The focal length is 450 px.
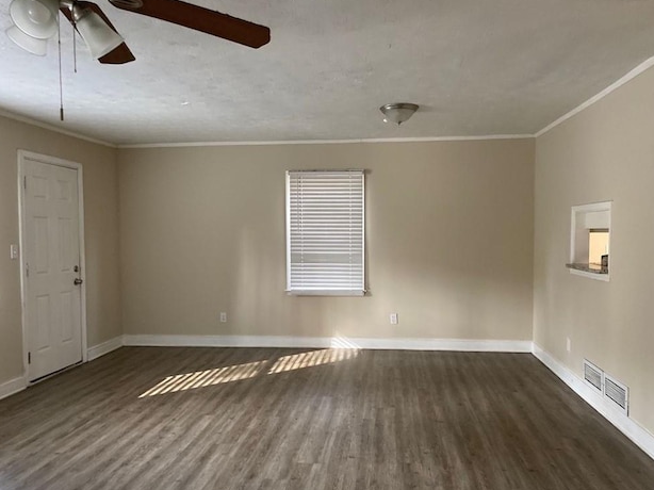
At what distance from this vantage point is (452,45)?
253 centimetres

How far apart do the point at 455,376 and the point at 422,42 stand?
311cm

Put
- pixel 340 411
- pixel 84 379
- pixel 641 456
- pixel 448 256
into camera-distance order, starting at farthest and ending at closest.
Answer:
pixel 448 256 → pixel 84 379 → pixel 340 411 → pixel 641 456

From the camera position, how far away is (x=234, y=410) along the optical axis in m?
3.57

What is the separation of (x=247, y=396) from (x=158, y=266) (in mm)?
2433

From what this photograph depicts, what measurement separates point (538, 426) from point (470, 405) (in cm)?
55

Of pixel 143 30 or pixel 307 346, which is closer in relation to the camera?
pixel 143 30

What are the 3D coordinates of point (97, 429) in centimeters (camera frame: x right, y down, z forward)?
(-166, 134, 327)

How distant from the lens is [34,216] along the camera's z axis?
427cm

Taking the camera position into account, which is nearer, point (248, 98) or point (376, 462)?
point (376, 462)

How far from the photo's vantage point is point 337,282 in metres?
5.35

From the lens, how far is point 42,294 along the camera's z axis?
172 inches

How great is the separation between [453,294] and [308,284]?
1698 mm

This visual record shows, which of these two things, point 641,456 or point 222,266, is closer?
point 641,456

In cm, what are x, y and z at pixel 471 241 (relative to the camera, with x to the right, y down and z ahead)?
(166, -4, 515)

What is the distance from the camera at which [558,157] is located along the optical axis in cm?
434

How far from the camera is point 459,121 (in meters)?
4.39

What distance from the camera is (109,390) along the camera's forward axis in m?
4.06

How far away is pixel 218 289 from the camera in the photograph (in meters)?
5.49

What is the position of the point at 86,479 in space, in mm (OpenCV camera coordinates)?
(-1392, 1362, 2619)

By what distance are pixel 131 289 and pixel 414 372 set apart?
355 cm

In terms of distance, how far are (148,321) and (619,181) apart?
511cm

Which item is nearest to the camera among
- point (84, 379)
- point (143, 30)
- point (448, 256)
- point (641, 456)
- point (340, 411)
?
point (143, 30)
